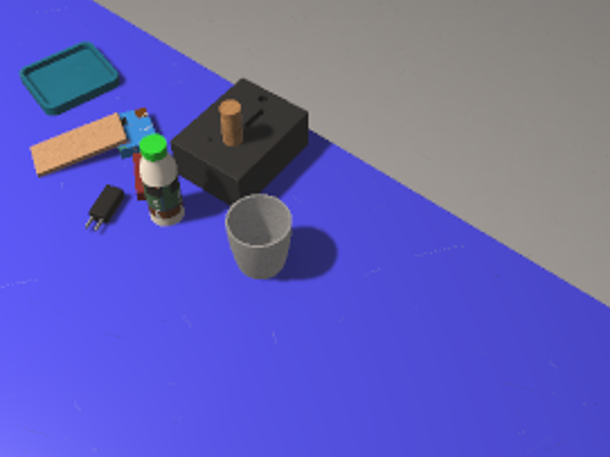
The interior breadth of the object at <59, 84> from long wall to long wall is 3.5 inches.
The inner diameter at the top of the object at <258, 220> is 2.7 inches.
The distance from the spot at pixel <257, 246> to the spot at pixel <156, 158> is 5.9 inches.
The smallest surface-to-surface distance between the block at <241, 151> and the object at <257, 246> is 1.5 inches.
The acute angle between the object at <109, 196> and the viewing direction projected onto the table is 19 degrees.
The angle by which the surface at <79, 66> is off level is 1 degree.
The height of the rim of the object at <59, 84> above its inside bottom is 0.4 inches.
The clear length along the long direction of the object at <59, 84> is 4.0 inches.
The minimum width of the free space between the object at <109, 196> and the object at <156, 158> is 1.5 inches.
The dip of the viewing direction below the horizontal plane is 53 degrees.
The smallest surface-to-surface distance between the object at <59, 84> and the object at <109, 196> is 6.5 inches.
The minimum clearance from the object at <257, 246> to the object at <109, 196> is 6.3 inches.
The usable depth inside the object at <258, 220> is 2.6 inches.
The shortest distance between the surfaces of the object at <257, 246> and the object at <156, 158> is 3.1 inches.
